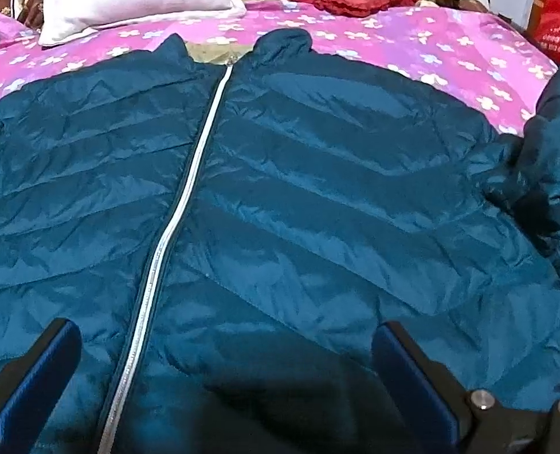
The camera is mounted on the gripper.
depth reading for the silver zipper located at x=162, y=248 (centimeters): 19.3
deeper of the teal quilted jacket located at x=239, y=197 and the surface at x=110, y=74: surface at x=110, y=74
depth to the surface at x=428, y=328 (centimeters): 16.6
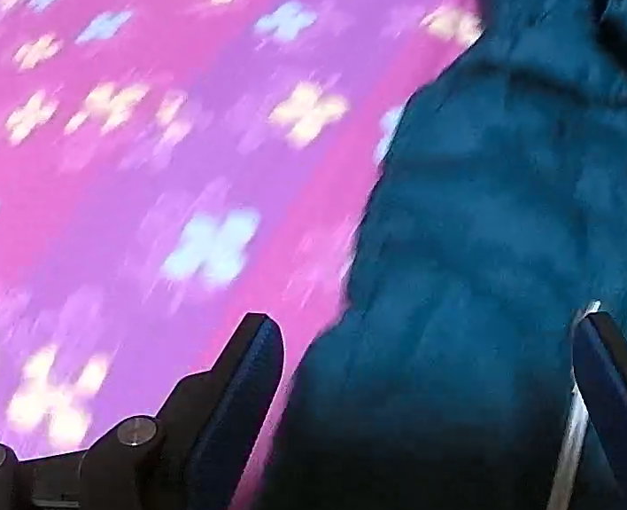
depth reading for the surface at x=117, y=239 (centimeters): 24.1
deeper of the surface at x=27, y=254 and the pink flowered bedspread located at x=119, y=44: pink flowered bedspread located at x=119, y=44
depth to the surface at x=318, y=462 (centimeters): 15.0
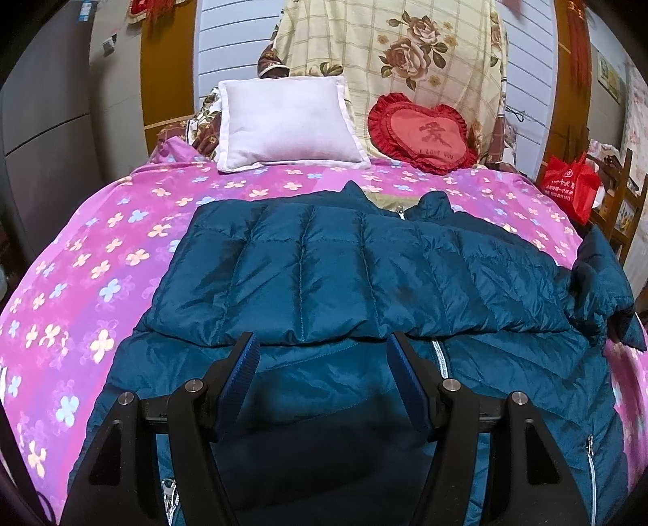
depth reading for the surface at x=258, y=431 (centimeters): 12.7
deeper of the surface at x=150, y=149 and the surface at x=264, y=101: surface at x=150, y=149
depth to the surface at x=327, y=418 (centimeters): 13.7
